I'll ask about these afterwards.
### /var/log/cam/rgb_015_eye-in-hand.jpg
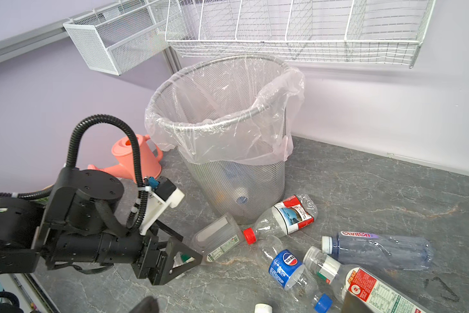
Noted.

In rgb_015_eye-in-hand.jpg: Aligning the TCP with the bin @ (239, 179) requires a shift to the left.
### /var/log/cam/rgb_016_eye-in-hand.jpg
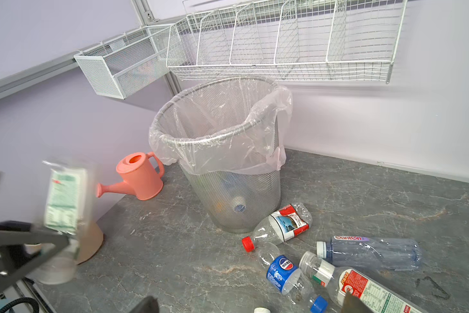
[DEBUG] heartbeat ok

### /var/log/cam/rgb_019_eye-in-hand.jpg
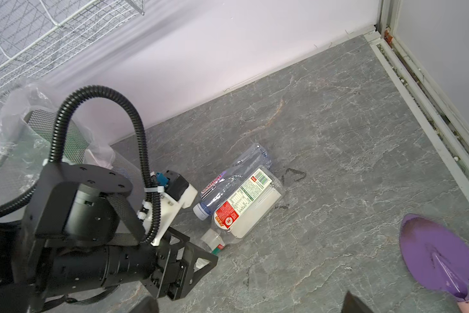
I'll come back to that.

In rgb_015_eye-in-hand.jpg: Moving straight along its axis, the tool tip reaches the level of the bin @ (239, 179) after 31 centimetres.
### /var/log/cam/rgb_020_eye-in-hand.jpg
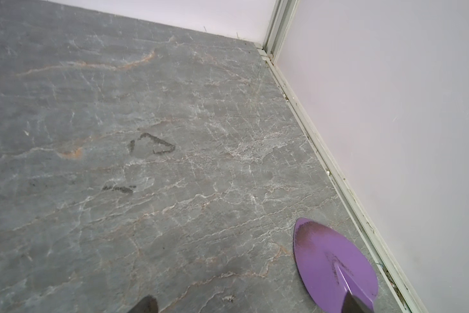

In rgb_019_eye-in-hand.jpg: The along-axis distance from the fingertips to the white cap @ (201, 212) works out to 30 centimetres.
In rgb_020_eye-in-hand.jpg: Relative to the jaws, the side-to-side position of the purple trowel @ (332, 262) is 8 centimetres right.
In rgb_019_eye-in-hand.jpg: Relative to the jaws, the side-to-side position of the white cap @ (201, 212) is 9 centimetres left.
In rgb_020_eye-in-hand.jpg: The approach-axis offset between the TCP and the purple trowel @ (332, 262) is 10 centimetres.
